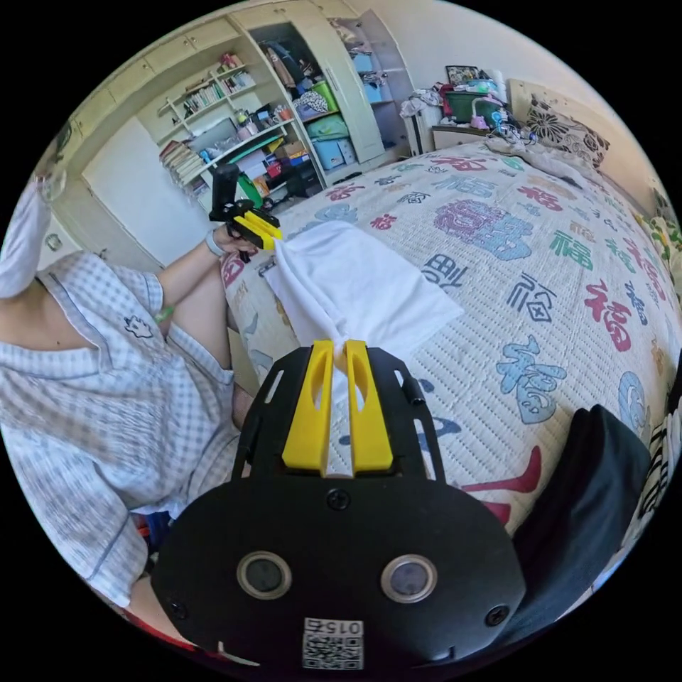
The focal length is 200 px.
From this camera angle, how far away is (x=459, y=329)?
0.187 metres

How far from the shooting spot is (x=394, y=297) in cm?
22.8

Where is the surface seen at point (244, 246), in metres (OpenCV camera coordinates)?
(-0.199, -0.203, 0.348)

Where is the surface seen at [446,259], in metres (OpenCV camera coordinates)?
(0.142, -0.118, 0.235)

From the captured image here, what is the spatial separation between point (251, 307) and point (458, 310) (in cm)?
31.1

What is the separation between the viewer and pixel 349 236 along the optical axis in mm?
311

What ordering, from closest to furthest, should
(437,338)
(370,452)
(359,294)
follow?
(370,452), (437,338), (359,294)

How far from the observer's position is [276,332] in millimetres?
270

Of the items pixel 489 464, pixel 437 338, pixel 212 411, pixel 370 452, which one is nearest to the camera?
pixel 370 452

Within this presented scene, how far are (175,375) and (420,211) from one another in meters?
0.564

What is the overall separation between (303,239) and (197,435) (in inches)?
16.69

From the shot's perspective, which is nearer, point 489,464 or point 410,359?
point 489,464

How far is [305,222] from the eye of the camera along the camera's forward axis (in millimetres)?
432

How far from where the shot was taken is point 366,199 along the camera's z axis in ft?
1.291

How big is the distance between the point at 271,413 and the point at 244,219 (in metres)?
0.337

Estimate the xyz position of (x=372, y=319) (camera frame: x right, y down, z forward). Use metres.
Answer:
(0.034, -0.030, 0.220)

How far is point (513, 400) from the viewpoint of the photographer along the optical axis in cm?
13.7

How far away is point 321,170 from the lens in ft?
4.778

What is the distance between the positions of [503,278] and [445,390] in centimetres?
16.7

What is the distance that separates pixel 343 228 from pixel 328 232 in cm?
2.9

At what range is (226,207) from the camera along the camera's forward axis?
0.274 meters

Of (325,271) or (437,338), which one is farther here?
(325,271)

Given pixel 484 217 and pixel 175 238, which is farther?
pixel 175 238
